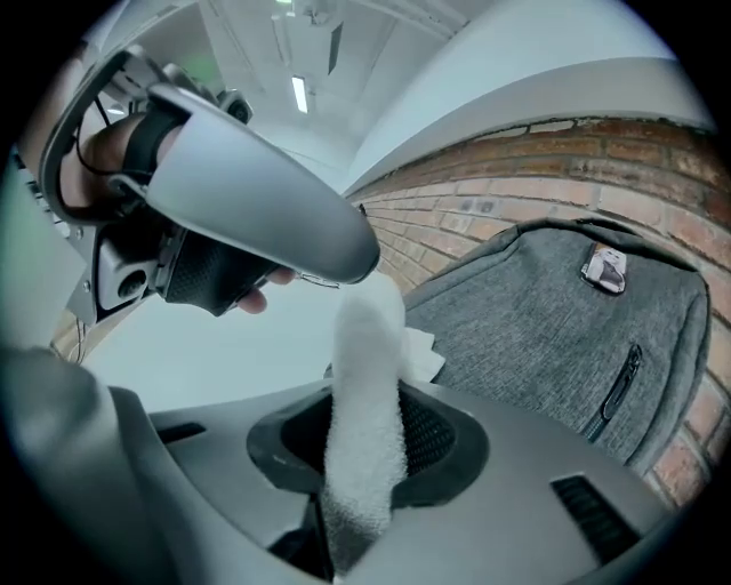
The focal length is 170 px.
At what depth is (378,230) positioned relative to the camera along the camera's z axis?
0.924 meters

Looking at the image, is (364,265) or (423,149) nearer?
(364,265)

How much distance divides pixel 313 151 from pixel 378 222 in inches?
148.24

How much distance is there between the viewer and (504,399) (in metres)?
0.074

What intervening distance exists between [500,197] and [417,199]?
38.7 centimetres

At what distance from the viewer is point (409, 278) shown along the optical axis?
0.537 meters

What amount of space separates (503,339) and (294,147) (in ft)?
15.508

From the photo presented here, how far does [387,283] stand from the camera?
122 mm

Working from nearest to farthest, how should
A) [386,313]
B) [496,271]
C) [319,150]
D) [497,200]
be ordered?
[386,313] < [496,271] < [497,200] < [319,150]

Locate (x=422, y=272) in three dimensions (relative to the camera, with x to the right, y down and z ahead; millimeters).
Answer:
(156, -65, 486)

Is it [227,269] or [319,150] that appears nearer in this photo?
[227,269]

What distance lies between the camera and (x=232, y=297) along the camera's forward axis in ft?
0.249

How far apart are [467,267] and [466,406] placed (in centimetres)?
18.0

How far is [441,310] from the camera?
162mm

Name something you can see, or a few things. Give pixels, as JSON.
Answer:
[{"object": "fluffy white cloth", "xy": [367, 367]}]

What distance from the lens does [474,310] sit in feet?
0.471

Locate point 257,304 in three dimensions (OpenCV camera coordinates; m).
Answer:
(-0.061, 0.005, 0.086)

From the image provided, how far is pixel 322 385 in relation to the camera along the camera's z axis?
9.2cm
